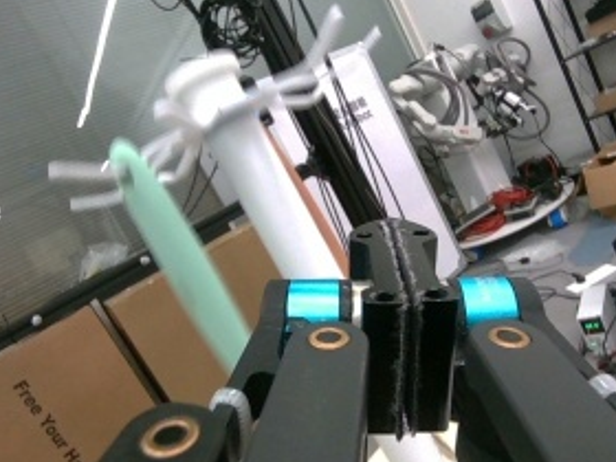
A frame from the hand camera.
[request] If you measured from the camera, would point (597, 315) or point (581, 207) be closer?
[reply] point (597, 315)
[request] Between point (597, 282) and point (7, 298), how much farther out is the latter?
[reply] roughly 0.53 m
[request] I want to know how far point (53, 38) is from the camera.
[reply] roughly 2.66 m
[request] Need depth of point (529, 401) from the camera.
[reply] roughly 0.05 m
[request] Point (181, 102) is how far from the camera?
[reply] roughly 0.15 m
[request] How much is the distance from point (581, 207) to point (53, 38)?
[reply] roughly 3.10 m
